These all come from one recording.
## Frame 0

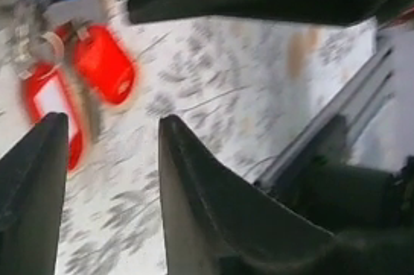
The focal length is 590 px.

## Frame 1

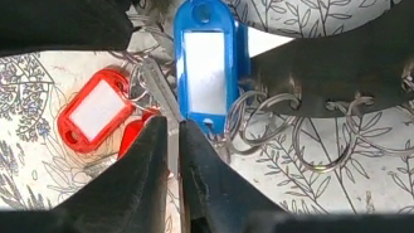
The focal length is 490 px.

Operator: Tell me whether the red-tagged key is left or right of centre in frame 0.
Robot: left
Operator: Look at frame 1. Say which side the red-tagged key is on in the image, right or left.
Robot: left
